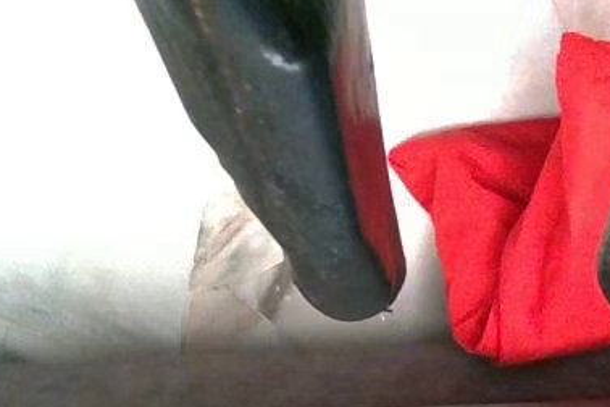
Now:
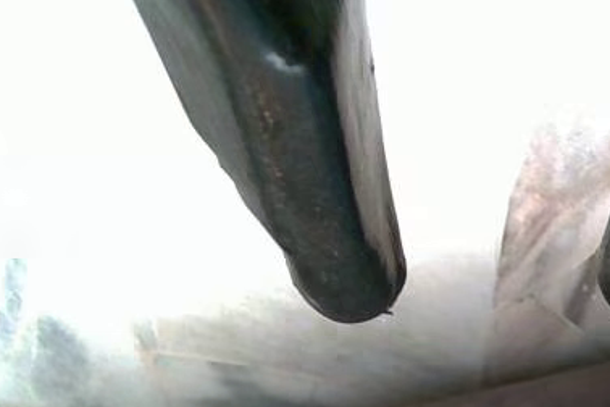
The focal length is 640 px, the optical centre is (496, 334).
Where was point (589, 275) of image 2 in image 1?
[282, 278]
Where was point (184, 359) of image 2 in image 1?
out of view
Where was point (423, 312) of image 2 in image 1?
[121, 284]
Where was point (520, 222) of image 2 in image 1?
[215, 220]
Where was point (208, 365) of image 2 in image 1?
out of view
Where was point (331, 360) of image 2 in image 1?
[26, 310]
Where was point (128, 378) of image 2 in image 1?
out of view
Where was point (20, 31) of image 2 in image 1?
out of view
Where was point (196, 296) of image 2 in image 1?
out of view
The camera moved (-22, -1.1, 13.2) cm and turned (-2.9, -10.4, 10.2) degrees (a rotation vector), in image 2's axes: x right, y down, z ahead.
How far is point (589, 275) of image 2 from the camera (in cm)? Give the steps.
Match in image 1: (282, 278)
Lens distortion: small
Without the rotation = (282, 278) rotated by (2.9, 10.4, -10.2) degrees = (395, 276)
Parallax in x = 395 - 589 = -194 px
Pixels from centre = 395 - 496 = -101 px
Depth = (focal length * move right - pixels from centre * move ahead) / parallax = (640 * (-22) - (-101) * 13.2) / (-194) = (-14080 - (-1333.2)) / (-194) = -12746.8 / (-194) = 65.7 cm
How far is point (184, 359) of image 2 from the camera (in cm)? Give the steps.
Match in image 1: out of view, so can't triangulate
Depth: about 63.0 cm
